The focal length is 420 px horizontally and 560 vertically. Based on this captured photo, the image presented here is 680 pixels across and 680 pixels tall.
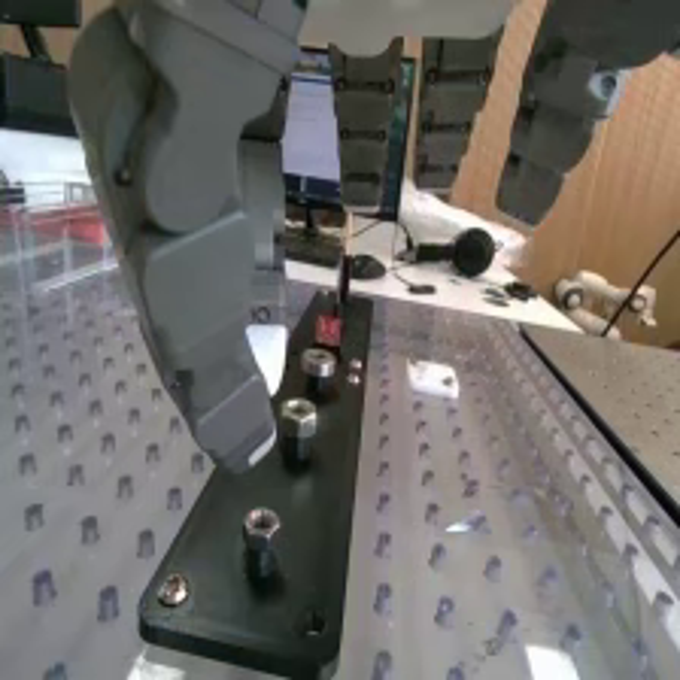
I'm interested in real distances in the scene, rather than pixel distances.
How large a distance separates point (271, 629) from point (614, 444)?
0.941 feet

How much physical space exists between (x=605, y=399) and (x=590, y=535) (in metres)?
0.195

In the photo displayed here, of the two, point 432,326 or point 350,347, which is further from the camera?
point 432,326

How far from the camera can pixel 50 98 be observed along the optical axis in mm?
1179

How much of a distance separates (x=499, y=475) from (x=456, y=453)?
0.086ft

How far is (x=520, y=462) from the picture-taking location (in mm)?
260

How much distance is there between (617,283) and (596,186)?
512mm

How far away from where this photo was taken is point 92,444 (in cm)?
21.7

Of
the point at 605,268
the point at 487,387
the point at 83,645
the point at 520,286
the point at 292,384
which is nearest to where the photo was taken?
the point at 83,645

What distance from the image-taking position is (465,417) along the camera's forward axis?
29.9 centimetres

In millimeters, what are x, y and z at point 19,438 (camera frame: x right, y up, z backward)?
(-168, -39, -213)

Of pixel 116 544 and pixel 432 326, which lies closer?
pixel 116 544

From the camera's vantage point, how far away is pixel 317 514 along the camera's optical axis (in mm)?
188

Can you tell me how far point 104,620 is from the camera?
5.57 inches

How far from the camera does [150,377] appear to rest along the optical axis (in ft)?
0.929

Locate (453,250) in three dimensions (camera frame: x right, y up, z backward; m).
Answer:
(0.296, 0.180, -1.126)

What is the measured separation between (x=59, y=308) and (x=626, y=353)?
1.991ft

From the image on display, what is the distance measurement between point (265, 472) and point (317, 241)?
0.979 m

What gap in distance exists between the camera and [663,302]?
2.750 metres

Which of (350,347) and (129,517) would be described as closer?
(129,517)

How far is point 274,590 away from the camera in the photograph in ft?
0.498

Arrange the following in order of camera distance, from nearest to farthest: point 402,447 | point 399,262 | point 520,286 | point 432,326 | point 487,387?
point 402,447
point 487,387
point 432,326
point 520,286
point 399,262

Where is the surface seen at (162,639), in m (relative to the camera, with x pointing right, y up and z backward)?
(-0.060, -0.074, -0.136)
